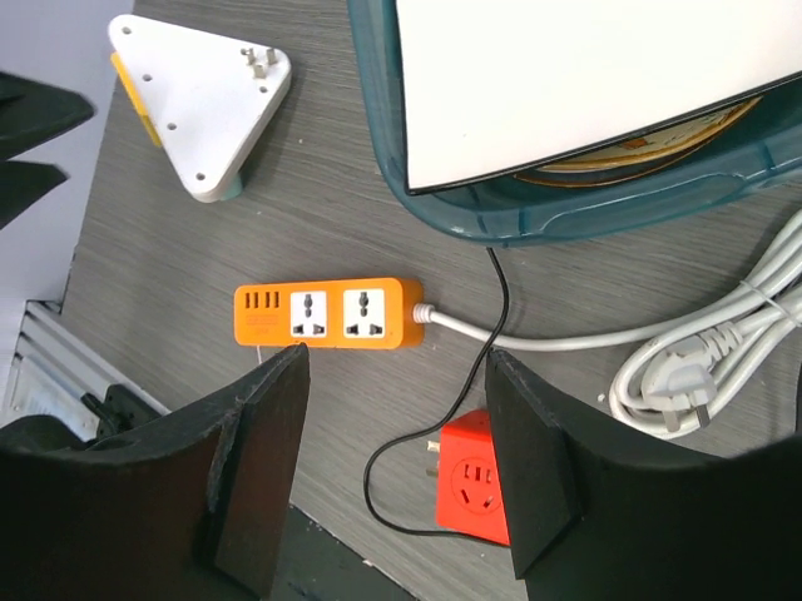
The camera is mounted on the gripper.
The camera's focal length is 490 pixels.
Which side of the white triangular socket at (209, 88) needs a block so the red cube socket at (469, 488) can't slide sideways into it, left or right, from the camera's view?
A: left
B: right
B

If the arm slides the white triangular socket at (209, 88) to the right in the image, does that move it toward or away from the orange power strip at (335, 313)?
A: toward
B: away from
A

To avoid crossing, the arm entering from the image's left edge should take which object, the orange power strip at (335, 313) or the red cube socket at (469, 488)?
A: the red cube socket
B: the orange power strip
B

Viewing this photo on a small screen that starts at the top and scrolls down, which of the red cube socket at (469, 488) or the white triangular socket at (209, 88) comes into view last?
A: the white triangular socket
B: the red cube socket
B

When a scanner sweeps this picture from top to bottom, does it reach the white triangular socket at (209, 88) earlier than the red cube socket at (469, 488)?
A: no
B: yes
B

